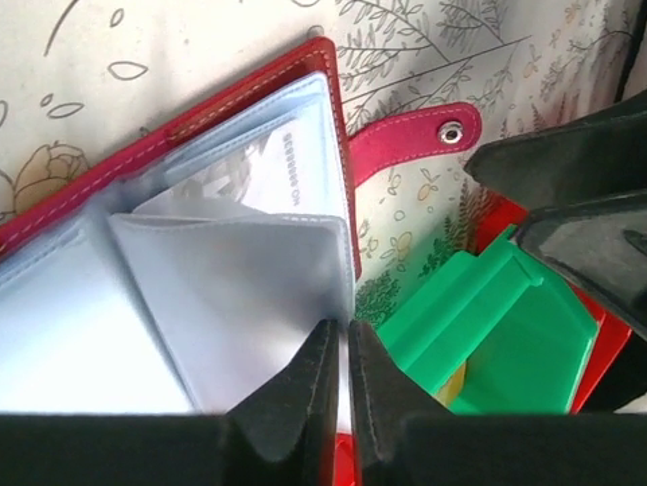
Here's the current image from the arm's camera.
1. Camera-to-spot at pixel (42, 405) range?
15 centimetres
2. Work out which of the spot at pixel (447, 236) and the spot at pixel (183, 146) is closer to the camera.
The spot at pixel (183, 146)
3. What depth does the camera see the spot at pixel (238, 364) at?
16 centimetres
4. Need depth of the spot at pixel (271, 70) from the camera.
16 centimetres
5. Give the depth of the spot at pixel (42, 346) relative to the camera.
14 centimetres
